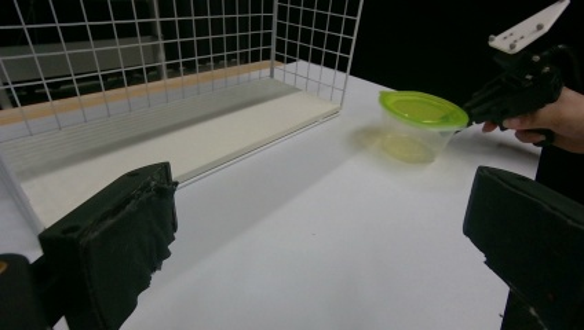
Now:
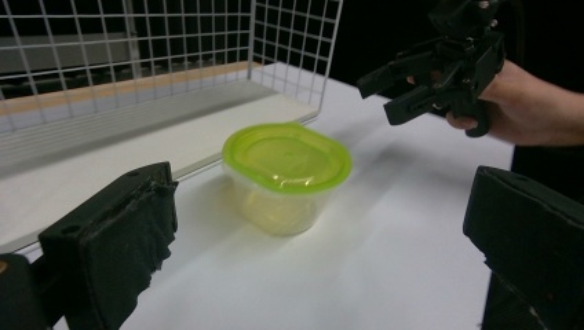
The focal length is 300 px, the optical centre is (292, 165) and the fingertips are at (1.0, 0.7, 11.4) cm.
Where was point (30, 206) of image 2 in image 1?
[77, 196]
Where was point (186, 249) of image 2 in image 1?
[203, 245]
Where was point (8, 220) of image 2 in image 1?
[59, 208]
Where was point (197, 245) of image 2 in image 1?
[214, 241]
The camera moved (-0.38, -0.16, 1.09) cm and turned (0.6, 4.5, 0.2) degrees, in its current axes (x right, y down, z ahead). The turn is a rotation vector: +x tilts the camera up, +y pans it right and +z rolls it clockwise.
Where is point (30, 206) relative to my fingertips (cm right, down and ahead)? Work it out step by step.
Match in image 1: (77, 196)
Lens distortion: small
Without the rotation = (77, 196) rotated by (-0.6, -4.5, -0.2) degrees = (39, 202)
Shift in x = 39 - 30 = 9 px, too small to triangulate
Depth ≈ 22.3 cm
Right of the camera = (x - centre x) * depth / focal length = (30 - 292) * 22.3 / 300 = -19.5 cm
Down from the camera = (y - centre y) * depth / focal length = (206 - 165) * 22.3 / 300 = 3.0 cm
Offset = (right, down, depth) - fingertips = (-19.5, 3.0, 22.3) - (1.0, 0.7, 11.4) = (-20.5, 2.3, 10.9) cm
Would closing now pinch that exact spot? no
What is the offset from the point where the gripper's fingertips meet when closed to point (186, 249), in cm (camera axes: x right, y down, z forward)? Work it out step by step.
Match in image 1: (203, 245)
Lens distortion: small
Without the rotation = (203, 245) rotated by (-0.6, -4.5, -0.2) degrees = (177, 251)
Shift in x = 177 - 186 = -9 px, too small to triangulate
Depth ≈ 23.0 cm
Right of the camera = (x - centre x) * depth / focal length = (186 - 292) * 23.0 / 300 = -8.1 cm
Down from the camera = (y - centre y) * depth / focal length = (249 - 165) * 23.0 / 300 = 6.4 cm
Offset = (right, down, depth) - fingertips = (-8.1, 6.4, 23.0) - (1.0, 0.7, 11.4) = (-9.1, 5.7, 11.6) cm
Would closing now pinch that exact spot? no
